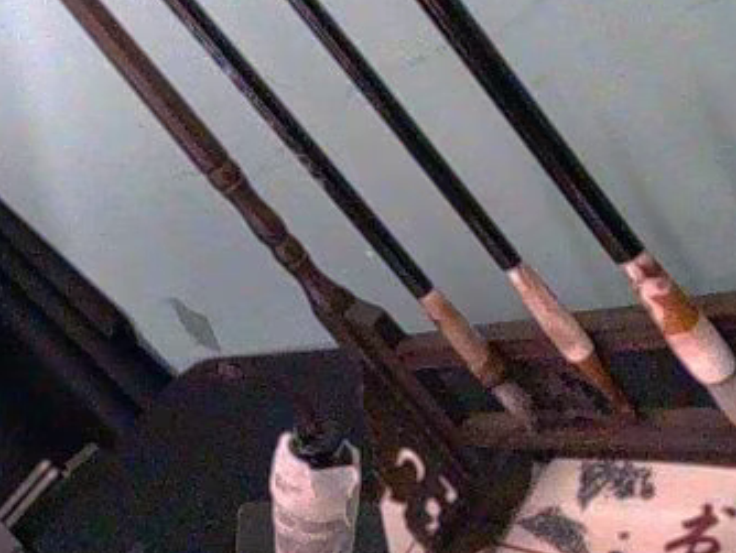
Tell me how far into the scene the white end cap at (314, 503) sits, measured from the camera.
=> Approximately 12.9 centimetres.
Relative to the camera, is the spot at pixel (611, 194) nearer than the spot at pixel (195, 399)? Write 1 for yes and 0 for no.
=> 1
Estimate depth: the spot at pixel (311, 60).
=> Estimated at 45.9 centimetres.
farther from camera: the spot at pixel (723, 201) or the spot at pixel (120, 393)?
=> Looks like the spot at pixel (120, 393).
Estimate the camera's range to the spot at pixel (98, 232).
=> It's 80.9 centimetres away.
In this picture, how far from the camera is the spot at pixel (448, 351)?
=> The camera is 33.0 centimetres from the spot at pixel (448, 351).
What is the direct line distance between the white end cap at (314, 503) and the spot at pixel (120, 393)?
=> It's about 85.2 centimetres.
